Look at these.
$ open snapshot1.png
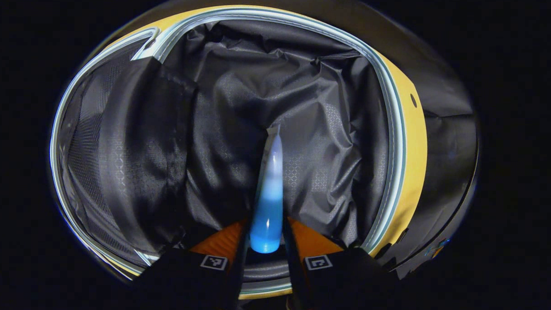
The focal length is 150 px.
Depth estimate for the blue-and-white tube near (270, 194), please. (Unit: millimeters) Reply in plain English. The camera is 105 mm from the blue-and-white tube near (270, 194).
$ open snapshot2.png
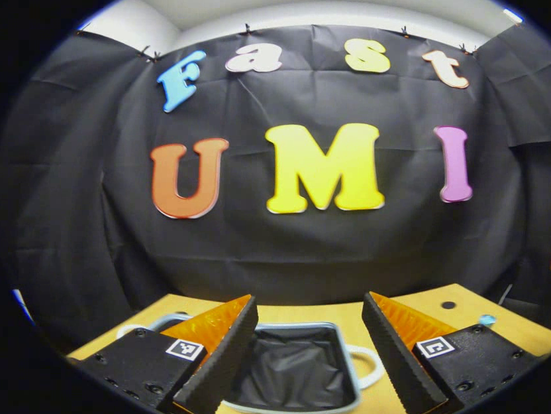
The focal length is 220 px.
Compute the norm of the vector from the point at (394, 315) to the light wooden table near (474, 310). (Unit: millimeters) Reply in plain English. I'd say 584 mm.
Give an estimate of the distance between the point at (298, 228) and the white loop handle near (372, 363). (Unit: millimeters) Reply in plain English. About 445 mm, straight-line.
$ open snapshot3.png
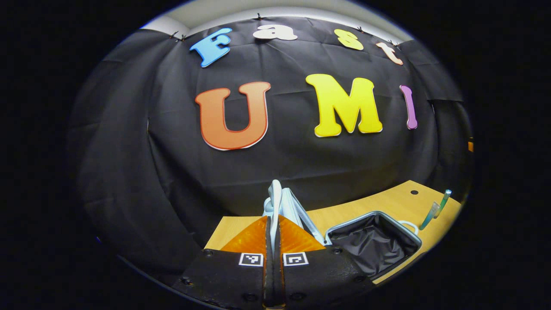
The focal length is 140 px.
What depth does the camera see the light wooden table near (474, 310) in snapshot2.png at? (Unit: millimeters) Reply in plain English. That's 317 mm.
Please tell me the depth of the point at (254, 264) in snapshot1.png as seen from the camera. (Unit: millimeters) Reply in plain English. Estimated at 99 mm.
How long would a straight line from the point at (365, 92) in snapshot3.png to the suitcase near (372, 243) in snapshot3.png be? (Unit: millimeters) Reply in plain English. Looks like 658 mm.
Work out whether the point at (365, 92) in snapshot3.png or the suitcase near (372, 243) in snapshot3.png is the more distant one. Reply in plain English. My answer is the point at (365, 92) in snapshot3.png.
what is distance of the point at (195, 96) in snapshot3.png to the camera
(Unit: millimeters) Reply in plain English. Estimated at 467 mm.
